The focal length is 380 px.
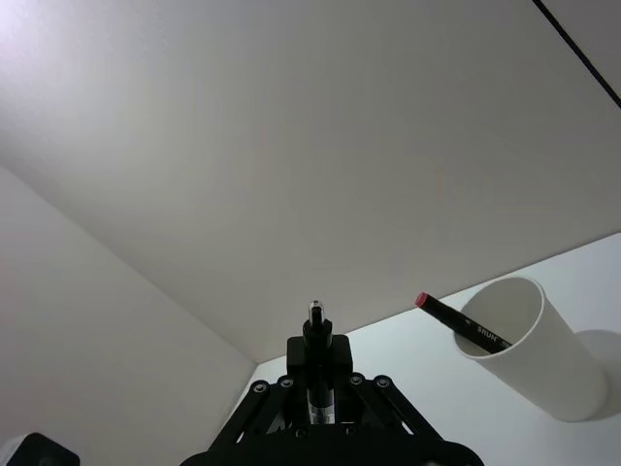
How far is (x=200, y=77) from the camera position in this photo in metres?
0.522

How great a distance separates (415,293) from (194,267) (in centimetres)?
48.8

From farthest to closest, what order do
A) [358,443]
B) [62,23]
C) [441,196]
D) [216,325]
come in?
[216,325]
[62,23]
[441,196]
[358,443]

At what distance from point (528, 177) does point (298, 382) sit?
1.324 feet

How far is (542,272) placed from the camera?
1.599 feet

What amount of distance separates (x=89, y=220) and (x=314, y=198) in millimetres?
628

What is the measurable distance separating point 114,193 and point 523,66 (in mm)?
746

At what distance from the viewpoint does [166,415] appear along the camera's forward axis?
87.2 centimetres

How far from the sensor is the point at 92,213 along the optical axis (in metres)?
0.883

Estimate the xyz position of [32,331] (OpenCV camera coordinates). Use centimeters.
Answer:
(-57.3, 20.3, 78.6)

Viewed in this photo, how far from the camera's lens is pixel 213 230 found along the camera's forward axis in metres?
0.736

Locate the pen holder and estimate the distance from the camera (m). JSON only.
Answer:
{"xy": [529, 349], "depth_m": 0.292}

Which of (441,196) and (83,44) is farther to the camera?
(83,44)

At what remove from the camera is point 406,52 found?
400 mm

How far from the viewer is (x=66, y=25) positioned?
0.557 meters

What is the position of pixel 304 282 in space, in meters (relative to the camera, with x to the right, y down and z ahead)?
(-0.008, 0.095, 0.733)

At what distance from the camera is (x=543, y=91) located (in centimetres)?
37.3

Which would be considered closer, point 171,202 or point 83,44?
point 83,44
